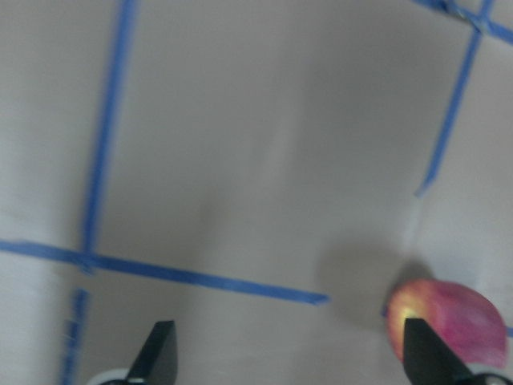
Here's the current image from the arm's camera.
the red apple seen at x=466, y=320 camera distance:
27.1 cm.
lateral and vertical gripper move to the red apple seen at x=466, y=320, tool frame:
13.8 cm right, then 4.7 cm down.
